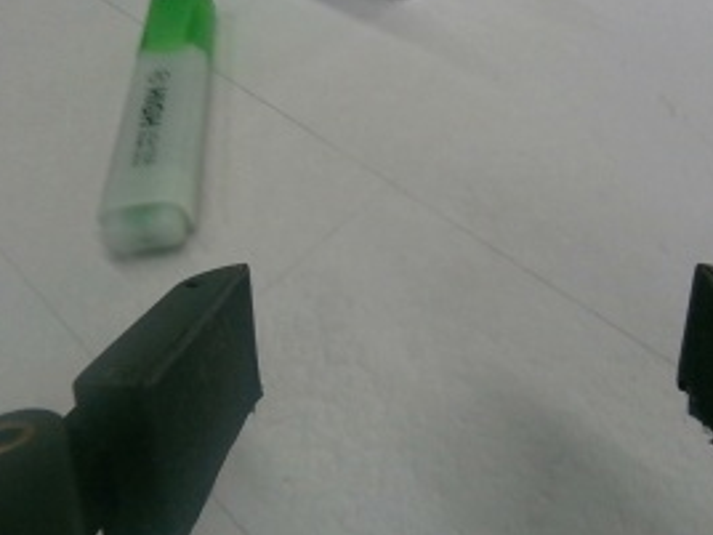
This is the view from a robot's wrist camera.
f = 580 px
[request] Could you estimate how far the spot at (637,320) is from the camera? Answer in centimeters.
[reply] About 14.2 centimeters.
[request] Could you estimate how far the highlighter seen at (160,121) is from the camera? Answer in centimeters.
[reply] About 18.3 centimeters.
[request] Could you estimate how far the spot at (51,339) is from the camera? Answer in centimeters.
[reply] About 16.0 centimeters.
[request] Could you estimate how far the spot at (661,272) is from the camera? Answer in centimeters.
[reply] About 14.9 centimeters.
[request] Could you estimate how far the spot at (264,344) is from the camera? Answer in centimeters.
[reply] About 15.1 centimeters.
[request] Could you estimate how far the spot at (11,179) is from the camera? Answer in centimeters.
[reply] About 19.7 centimeters.
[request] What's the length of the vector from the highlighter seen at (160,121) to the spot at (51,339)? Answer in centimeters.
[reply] About 7.0 centimeters.
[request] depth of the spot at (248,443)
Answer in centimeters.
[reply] About 13.7 centimeters.
